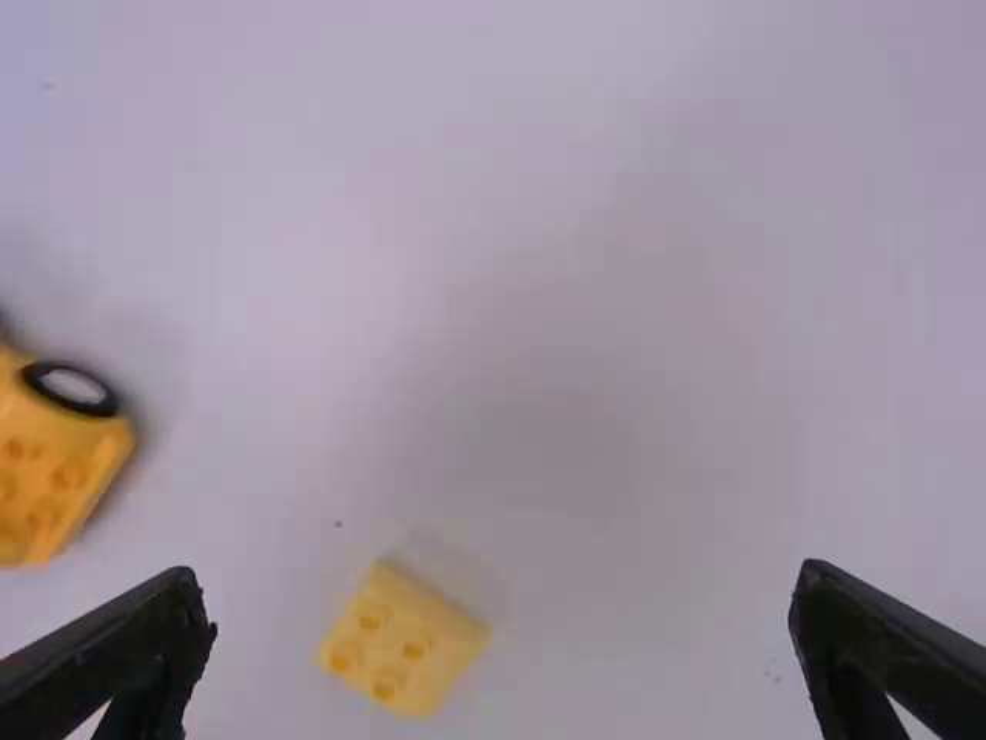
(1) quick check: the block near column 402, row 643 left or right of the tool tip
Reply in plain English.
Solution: In this image, the block near column 402, row 643 sits on the gripper's left.
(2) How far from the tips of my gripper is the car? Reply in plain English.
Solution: Distance from the claw tips to the car is estimated at 15.2 cm.
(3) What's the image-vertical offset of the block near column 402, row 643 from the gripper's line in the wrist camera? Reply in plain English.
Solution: In the wrist view, the vertical jog that puts the tool tip in line with the block near column 402, row 643 is 8.4 cm down.
